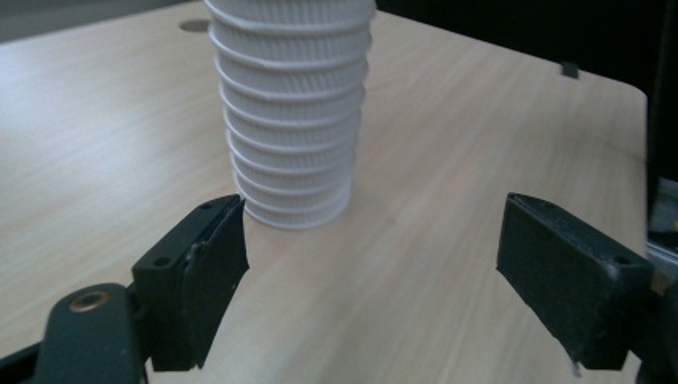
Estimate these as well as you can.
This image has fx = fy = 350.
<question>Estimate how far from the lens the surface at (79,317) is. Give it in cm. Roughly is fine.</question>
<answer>Around 6cm.</answer>
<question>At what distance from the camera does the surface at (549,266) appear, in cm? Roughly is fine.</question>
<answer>Around 8cm.</answer>
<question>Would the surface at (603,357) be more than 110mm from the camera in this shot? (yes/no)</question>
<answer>No.</answer>
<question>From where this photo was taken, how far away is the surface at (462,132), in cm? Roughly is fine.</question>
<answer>Around 32cm.</answer>
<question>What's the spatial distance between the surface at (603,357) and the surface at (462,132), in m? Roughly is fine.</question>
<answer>Around 0.27m.</answer>
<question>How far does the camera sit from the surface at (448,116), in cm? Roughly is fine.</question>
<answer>Around 34cm.</answer>
